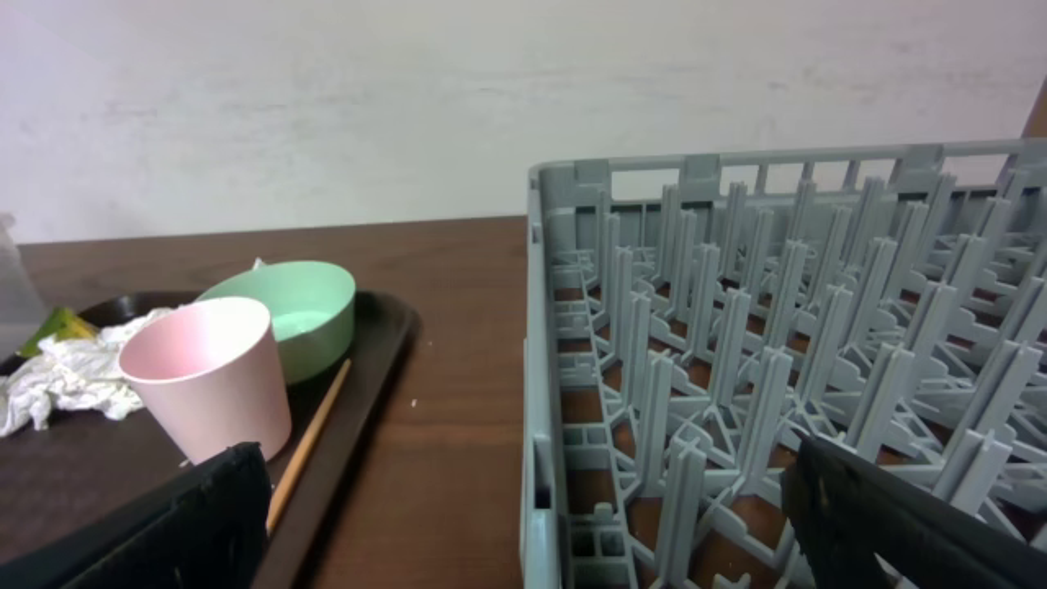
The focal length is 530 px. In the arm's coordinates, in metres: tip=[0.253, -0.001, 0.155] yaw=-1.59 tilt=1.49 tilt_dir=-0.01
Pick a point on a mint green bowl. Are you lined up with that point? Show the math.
Mint green bowl: pixel (306, 288)
Where the gripper would land if lowered vertically: below the image
Offset right in the image ~ -0.186 m
Offset up in the image ~ 0.312 m
Image right, in the arm's axes = (cos(yaw), sin(yaw)) = (cos(-1.59), sin(-1.59)) = (-0.019, -1.000)
Image up, in the arm's axes = (-sin(yaw), cos(yaw)) = (1.000, -0.019)
Move = offset right * image right + offset up * image up = -0.186 * (-0.019, -1.000) + 0.312 * (1.000, -0.019) = (0.316, 0.180) m
Goal = tip + move = (0.253, -0.001) + (0.316, 0.180) = (0.569, 0.179) m
Distance to move = sqrt(0.316**2 + 0.180**2) = 0.364 m
Lined up (within 0.02 m)? 0.364 >= 0.02, so no
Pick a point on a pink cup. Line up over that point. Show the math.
Pink cup: pixel (202, 409)
Where the gripper would land if lowered vertically: below the image
Offset right in the image ~ -0.168 m
Offset up in the image ~ 0.135 m
Image right, in the arm's axes = (cos(yaw), sin(yaw)) = (cos(-1.59), sin(-1.59)) = (-0.019, -1.000)
Image up, in the arm's axes = (-sin(yaw), cos(yaw)) = (1.000, -0.019)
Move = offset right * image right + offset up * image up = -0.168 * (-0.019, -1.000) + 0.135 * (1.000, -0.019) = (0.138, 0.165) m
Goal = tip + move = (0.253, -0.001) + (0.138, 0.165) = (0.391, 0.164) m
Distance to move = sqrt(0.138**2 + 0.165**2) = 0.215 m
Lined up before moving (within 0.02 m)? 0.215 >= 0.02, so no
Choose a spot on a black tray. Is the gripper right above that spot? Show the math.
Black tray: pixel (77, 467)
Where the gripper would land if lowered vertically: below the image
Offset right in the image ~ -0.280 m
Offset up in the image ~ 0.157 m
Image right, in the arm's axes = (cos(yaw), sin(yaw)) = (cos(-1.59), sin(-1.59)) = (-0.019, -1.000)
Image up, in the arm's axes = (-sin(yaw), cos(yaw)) = (1.000, -0.019)
Move = offset right * image right + offset up * image up = -0.280 * (-0.019, -1.000) + 0.157 * (1.000, -0.019) = (0.162, 0.277) m
Goal = tip + move = (0.253, -0.001) + (0.162, 0.277) = (0.415, 0.276) m
Distance to move = sqrt(0.162**2 + 0.277**2) = 0.321 m
Lined up (within 0.02 m)? 0.321 >= 0.02, so no
